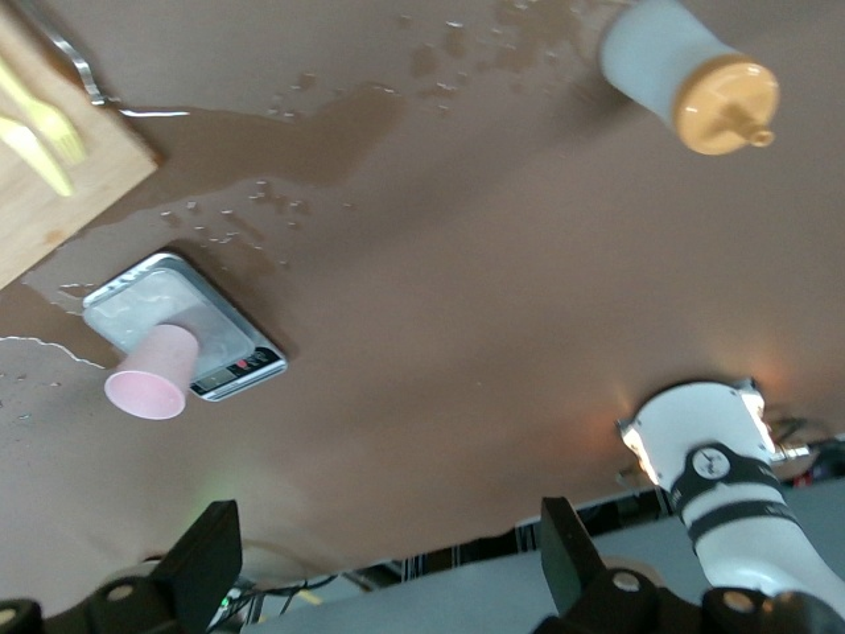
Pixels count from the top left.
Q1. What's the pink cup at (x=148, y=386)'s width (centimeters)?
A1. 10.1 cm

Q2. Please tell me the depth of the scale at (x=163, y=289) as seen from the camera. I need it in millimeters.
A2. 540 mm

